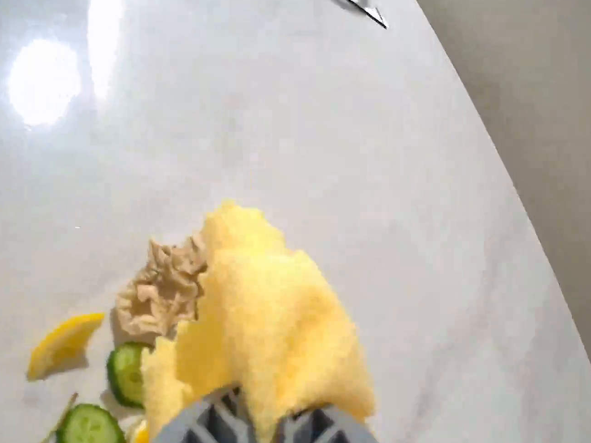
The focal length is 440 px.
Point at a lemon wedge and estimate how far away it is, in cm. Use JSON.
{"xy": [66, 341], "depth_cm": 17.8}
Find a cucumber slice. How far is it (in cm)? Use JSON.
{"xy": [90, 438], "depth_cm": 17.0}
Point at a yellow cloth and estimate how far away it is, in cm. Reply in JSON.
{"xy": [273, 331], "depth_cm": 10.1}
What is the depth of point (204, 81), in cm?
32.6
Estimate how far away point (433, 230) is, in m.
0.466
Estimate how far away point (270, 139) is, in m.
0.347
